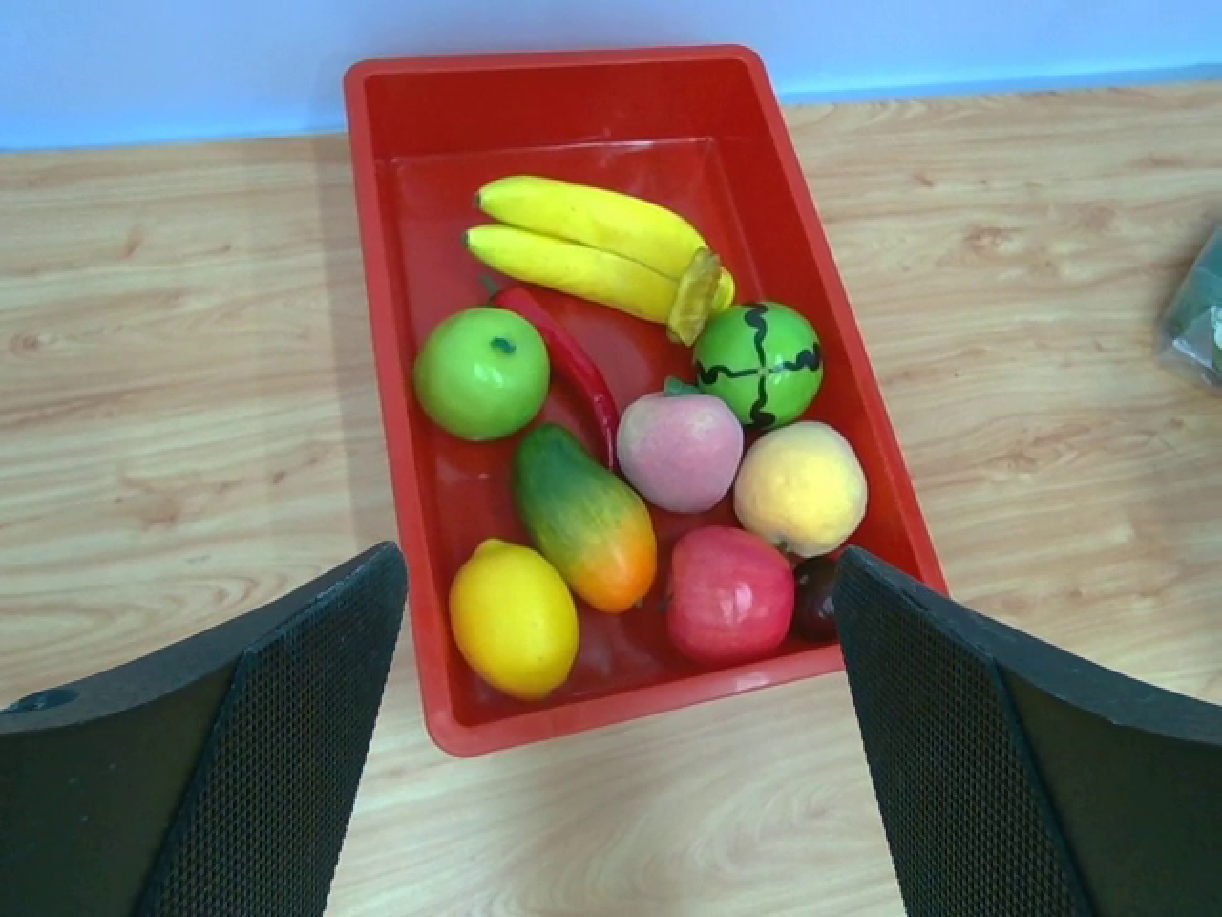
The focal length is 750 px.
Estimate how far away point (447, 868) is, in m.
0.406
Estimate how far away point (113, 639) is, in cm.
41.9
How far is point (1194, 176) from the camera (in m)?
0.678
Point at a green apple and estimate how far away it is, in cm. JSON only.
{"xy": [482, 373], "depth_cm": 42.5}
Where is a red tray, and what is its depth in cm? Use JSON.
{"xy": [673, 125], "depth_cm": 57.6}
